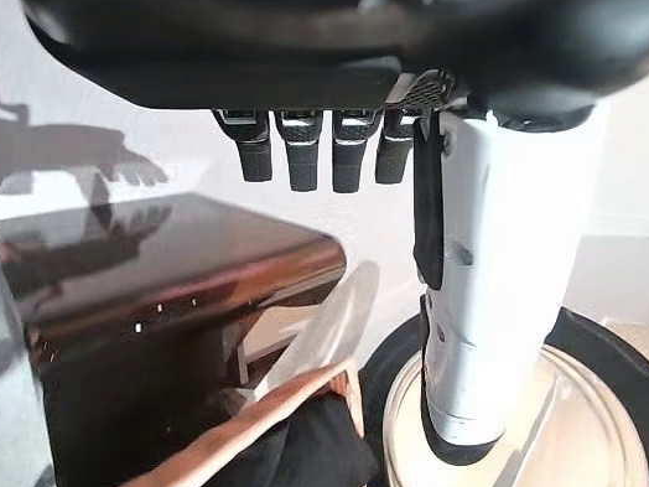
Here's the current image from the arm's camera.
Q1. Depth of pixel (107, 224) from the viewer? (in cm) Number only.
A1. 46.3

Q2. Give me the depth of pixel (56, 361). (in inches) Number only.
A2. 9.8

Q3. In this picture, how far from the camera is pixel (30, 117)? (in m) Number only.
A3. 0.481

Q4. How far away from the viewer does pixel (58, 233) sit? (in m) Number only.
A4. 0.437

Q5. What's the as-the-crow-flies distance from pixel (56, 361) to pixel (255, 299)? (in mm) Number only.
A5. 141

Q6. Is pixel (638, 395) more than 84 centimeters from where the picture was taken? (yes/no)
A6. No.

